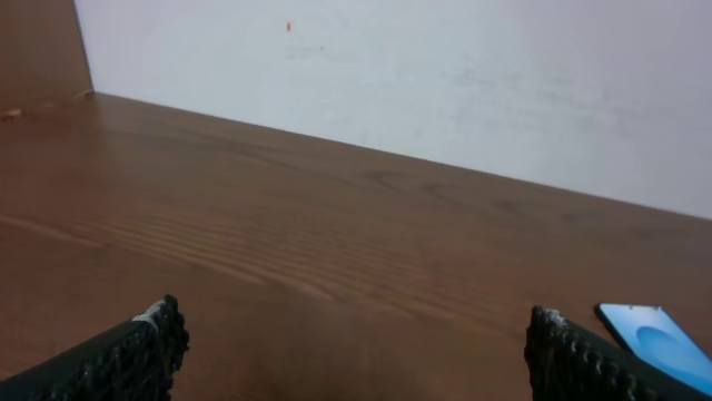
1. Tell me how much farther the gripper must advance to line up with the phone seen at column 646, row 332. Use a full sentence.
Measured along the approach axis, the fingertips are short of the phone seen at column 646, row 332 by 17.9 centimeters.
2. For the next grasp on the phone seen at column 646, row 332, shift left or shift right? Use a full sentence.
To grasp the phone seen at column 646, row 332, the jaws have to slide right.
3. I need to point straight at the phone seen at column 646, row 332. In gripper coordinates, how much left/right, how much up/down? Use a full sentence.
The sideways and vertical offset from the gripper's axis to the phone seen at column 646, row 332 is 27.2 centimeters to the right and 18.8 centimeters down.
